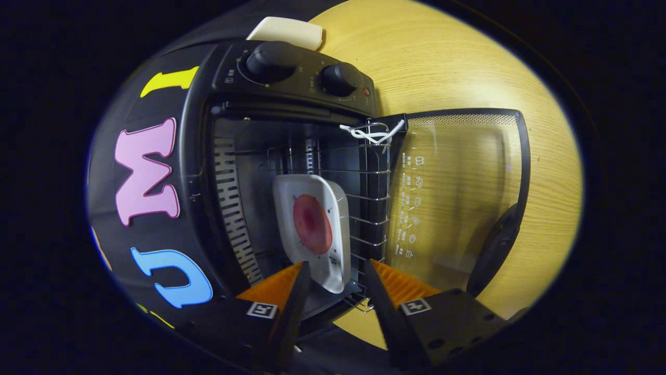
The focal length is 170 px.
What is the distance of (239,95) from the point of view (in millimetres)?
74

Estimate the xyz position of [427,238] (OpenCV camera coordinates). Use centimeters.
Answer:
(10.8, 6.1, 17.9)

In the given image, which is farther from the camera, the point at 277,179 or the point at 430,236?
the point at 277,179

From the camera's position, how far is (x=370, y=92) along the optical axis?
0.492ft

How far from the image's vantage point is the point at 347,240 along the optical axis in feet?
0.517

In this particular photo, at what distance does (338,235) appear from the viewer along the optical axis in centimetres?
15.3

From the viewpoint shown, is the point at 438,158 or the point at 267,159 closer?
the point at 438,158

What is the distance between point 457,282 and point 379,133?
0.733ft

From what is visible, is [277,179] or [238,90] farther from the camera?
[277,179]

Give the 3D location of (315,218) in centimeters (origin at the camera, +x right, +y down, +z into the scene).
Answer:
(-2.5, 3.0, 18.5)

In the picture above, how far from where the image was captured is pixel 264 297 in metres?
0.077

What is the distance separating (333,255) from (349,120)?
0.154m

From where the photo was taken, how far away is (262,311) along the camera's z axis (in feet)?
0.189

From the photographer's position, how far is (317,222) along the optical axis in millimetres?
182

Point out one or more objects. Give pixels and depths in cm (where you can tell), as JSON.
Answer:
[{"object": "white tray", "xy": [333, 208], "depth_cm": 15.2}, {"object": "black toaster oven", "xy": [291, 88], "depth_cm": 9.5}, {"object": "dark handle", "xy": [494, 250]}, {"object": "wire rack", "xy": [364, 177]}, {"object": "wooden counter", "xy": [458, 62]}]

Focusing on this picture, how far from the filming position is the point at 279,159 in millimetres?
275

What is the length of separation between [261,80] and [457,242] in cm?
24.9

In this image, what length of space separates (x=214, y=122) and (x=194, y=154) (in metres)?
0.026
